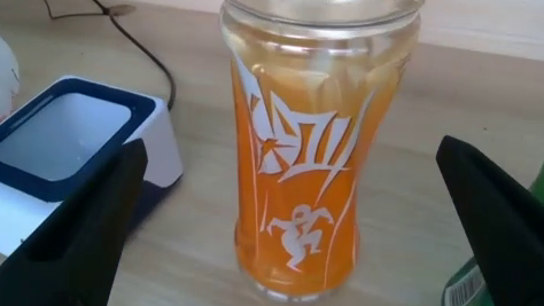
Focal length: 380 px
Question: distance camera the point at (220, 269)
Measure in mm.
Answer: The camera is 228mm from the point at (220, 269).

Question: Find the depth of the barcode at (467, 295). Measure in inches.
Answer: Somewhere near 6.3in.

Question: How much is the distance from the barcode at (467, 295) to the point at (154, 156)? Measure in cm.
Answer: roughly 18.8cm

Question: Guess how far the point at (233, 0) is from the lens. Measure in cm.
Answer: The point at (233, 0) sits about 10.9cm away.

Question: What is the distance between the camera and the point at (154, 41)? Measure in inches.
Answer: Estimated at 18.7in.

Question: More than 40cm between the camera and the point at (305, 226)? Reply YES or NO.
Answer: NO

